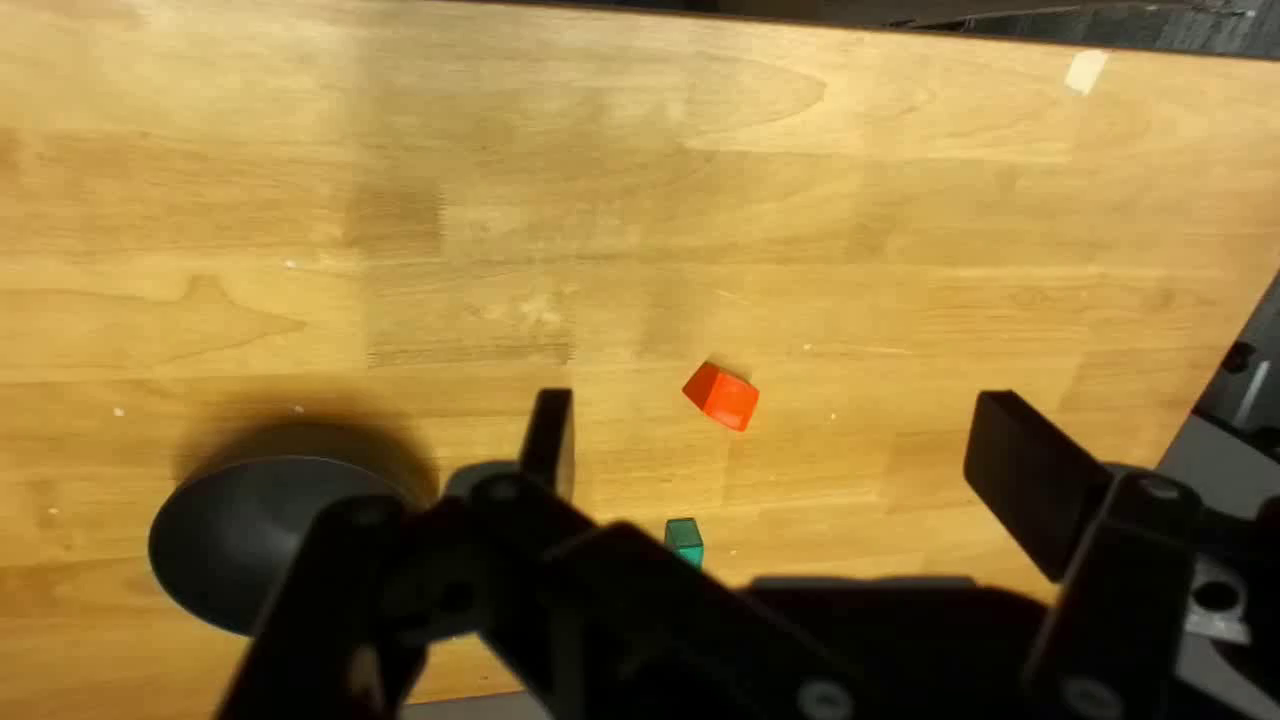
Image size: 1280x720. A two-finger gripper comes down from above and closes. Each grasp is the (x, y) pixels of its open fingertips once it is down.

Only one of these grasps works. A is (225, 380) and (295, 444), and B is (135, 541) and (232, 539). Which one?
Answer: B

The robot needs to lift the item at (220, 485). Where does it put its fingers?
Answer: [[181, 419], [259, 475]]

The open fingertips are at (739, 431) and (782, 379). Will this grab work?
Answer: No

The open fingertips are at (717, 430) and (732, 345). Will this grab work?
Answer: Yes

